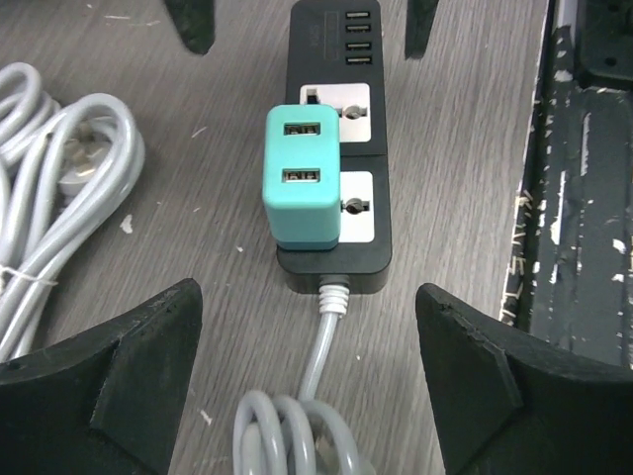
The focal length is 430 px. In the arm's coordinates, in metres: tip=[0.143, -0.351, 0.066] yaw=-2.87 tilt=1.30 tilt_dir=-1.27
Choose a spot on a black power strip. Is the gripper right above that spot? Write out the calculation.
Black power strip: pixel (334, 66)
Spot straight below the gripper: (318, 319)
Error right in the picture ≈ 0.011 m
Error up in the picture ≈ 0.122 m
Picture right, in the arm's axes = (cos(yaw), sin(yaw)) = (cos(-2.87), sin(-2.87)) = (-0.963, -0.268)
Picture up, in the arm's axes = (-sin(yaw), cos(yaw)) = (0.268, -0.963)
Move = error right × picture right + error up × picture up = 0.011 × (-0.963, -0.268) + 0.122 × (0.268, -0.963) = (0.022, -0.120) m
Goal = tip + move = (0.143, -0.351) + (0.022, -0.120) = (0.165, -0.471) m
Length of the move = √(0.022² + (-0.120)²) = 0.122 m
Lined up (within 0.02 m)? 0.122 ≥ 0.02, so no
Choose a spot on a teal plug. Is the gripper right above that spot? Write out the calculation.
Teal plug: pixel (302, 167)
Spot straight below the gripper: (318, 319)
Error right in the picture ≈ 0.001 m
Error up in the picture ≈ 0.034 m
Picture right, in the arm's axes = (cos(yaw), sin(yaw)) = (cos(-2.87), sin(-2.87)) = (-0.963, -0.268)
Picture up, in the arm's axes = (-sin(yaw), cos(yaw)) = (0.268, -0.963)
Move = error right × picture right + error up × picture up = 0.001 × (-0.963, -0.268) + 0.034 × (0.268, -0.963) = (0.008, -0.033) m
Goal = tip + move = (0.143, -0.351) + (0.008, -0.033) = (0.151, -0.384) m
Length of the move = √(0.008² + (-0.033)²) = 0.034 m
Lined up (within 0.02 m)? 0.034 ≥ 0.02, so no
